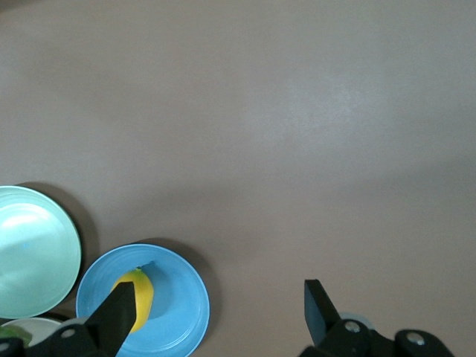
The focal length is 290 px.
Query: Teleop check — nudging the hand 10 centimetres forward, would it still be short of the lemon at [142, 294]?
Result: yes
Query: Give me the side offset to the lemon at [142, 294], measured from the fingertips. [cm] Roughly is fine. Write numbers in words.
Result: left by twelve centimetres
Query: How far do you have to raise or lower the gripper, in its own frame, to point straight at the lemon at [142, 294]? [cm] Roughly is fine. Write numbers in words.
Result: down by thirteen centimetres
